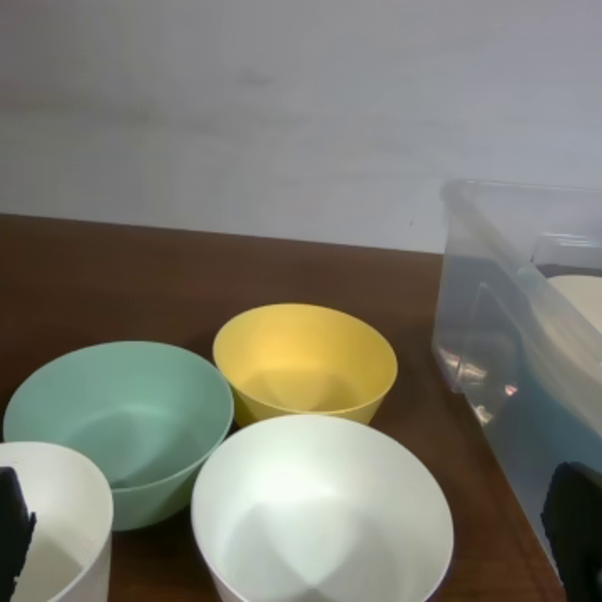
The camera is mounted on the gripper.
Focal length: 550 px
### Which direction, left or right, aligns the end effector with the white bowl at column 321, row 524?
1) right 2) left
1

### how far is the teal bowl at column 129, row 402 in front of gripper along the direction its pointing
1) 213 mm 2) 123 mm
1

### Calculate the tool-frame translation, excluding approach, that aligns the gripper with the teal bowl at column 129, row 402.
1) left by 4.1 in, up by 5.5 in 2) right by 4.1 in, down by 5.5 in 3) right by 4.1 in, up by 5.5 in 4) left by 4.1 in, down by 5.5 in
4

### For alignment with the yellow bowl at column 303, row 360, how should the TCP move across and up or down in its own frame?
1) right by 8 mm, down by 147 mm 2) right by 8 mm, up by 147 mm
1

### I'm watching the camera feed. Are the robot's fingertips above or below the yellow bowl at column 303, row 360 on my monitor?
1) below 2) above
1

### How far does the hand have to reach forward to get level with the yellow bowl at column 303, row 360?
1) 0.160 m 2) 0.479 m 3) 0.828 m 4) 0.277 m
4

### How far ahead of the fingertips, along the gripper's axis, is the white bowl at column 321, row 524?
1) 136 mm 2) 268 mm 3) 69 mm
1

